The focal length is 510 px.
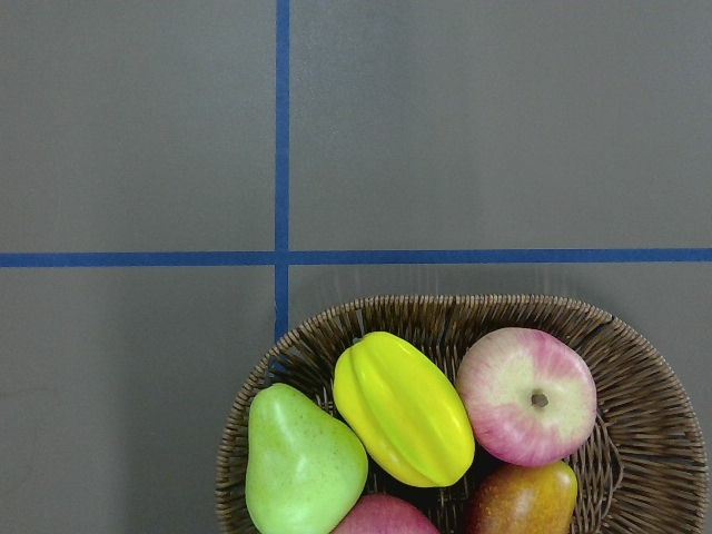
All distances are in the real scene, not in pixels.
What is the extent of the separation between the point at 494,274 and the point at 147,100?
0.287 meters

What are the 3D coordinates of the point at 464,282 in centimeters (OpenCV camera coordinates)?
(8.0, 1.2, 37.8)

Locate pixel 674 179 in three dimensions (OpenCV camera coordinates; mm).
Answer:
(246, -66, 395)

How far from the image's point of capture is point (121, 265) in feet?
1.205

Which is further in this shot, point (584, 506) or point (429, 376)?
point (584, 506)

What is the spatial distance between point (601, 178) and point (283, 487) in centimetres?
31.5

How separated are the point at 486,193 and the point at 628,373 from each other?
0.523 ft

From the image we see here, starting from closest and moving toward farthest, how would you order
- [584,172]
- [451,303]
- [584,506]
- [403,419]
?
1. [403,419]
2. [451,303]
3. [584,506]
4. [584,172]

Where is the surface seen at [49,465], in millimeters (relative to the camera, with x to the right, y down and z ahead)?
(-211, 138, 352)

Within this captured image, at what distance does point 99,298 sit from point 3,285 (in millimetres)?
68

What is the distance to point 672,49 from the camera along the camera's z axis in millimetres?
405

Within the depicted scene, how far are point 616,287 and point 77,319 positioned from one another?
39.3 centimetres

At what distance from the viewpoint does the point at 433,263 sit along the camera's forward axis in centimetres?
37.9

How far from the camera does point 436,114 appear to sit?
39.0cm

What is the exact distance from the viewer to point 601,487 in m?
0.360

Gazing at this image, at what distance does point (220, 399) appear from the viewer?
1.186ft

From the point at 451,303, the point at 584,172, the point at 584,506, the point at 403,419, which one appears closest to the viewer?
the point at 403,419

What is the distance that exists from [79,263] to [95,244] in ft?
0.056

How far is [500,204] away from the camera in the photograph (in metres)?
0.385

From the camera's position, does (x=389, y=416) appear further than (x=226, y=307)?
No

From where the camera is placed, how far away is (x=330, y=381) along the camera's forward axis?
1.188 ft

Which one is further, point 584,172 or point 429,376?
point 584,172

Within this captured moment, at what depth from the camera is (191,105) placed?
1.250 ft
